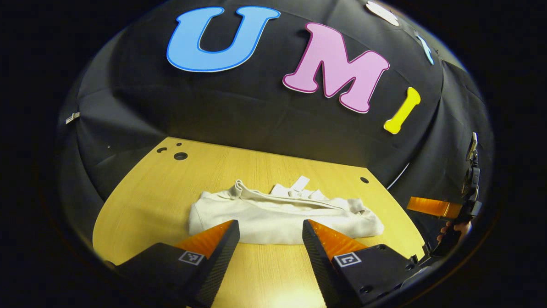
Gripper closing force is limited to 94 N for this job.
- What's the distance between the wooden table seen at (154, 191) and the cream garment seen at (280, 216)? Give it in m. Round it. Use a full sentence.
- Between the wooden table seen at (154, 191) and the cream garment seen at (280, 216), the distance is 0.36 m.
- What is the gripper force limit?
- 94 N
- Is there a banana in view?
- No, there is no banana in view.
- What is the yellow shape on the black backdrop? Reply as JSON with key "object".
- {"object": "letter I"}
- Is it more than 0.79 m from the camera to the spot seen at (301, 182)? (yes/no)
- no
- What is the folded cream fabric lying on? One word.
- Table
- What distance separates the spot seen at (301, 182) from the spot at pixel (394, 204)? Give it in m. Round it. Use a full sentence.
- The estimated distance from the spot at pixel (394, 204) to the spot seen at (301, 182) is 0.45 m.
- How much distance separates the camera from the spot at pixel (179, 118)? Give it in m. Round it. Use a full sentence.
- Looking through the camera, the spot at pixel (179, 118) is about 0.48 m away.
